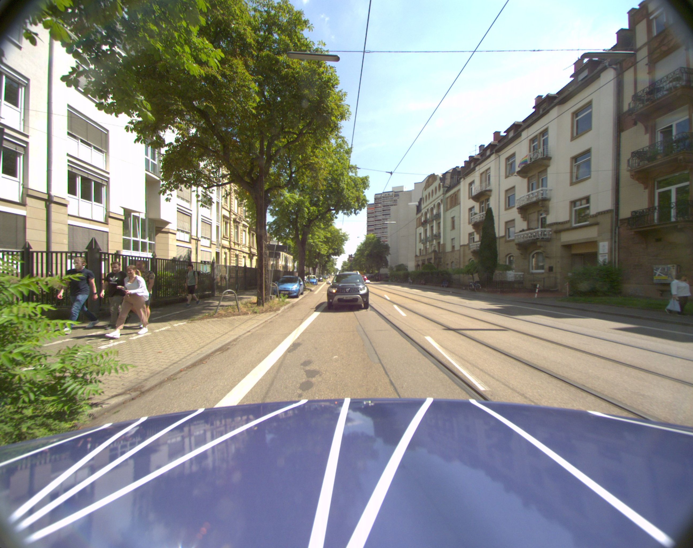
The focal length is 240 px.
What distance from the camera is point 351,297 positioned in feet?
33.7

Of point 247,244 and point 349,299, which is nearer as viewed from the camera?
point 349,299

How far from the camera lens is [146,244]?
58.5 feet

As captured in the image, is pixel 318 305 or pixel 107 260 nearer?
pixel 107 260

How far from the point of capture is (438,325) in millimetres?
7651

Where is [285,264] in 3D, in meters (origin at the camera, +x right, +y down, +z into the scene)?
(-16.96, -3.41, 66.37)

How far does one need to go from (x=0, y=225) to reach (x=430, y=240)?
46.7m

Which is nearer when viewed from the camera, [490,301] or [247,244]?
[490,301]

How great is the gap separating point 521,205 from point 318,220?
783 inches

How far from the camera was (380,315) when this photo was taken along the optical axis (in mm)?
9472

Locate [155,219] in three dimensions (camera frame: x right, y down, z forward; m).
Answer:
(-14.11, -4.19, 17.85)

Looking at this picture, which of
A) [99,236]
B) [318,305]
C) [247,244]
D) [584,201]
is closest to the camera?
[318,305]

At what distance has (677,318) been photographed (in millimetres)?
9091

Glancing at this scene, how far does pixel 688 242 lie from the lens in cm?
1289

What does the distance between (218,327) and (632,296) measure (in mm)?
23207

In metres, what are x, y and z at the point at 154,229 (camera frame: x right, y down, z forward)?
(-14.75, -3.55, 18.53)

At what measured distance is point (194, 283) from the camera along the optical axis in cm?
1044

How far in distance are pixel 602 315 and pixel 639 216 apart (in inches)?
386

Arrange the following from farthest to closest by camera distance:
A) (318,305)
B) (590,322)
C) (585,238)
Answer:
(585,238) > (318,305) > (590,322)

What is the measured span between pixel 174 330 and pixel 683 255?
78.7 feet

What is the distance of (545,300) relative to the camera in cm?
1504

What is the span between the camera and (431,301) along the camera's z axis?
14.7 metres

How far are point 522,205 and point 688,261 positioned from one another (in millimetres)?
12600
